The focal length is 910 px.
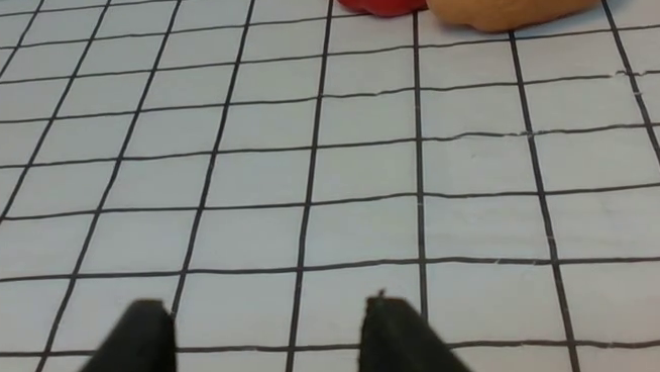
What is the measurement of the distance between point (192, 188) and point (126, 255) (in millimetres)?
46

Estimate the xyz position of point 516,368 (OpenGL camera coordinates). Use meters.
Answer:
(0.061, -0.060, -0.313)

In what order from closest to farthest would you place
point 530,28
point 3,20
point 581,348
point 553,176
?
point 581,348
point 553,176
point 530,28
point 3,20

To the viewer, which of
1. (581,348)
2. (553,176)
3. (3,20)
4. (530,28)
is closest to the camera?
(581,348)

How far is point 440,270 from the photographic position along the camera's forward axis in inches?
13.78

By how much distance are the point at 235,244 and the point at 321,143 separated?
0.237 ft

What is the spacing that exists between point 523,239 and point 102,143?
21.1 centimetres

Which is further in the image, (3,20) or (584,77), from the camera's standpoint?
(3,20)

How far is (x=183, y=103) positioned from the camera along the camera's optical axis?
46.4 centimetres

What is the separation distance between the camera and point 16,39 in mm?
547

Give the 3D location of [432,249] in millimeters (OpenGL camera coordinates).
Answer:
(39, -24, -359)

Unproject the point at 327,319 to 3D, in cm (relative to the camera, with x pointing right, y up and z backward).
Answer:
(-0.1, -4.9, -33.8)

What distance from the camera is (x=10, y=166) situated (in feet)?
1.449

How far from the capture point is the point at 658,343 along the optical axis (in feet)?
1.030

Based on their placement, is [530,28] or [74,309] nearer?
[74,309]

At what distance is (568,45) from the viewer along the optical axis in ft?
1.488

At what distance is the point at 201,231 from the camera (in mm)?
384

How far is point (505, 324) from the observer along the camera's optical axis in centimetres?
32.6

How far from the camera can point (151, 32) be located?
0.528 m

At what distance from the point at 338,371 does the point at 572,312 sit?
0.274 ft

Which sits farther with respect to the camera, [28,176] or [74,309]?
[28,176]

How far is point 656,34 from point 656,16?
18 mm

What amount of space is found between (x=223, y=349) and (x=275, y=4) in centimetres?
26.1
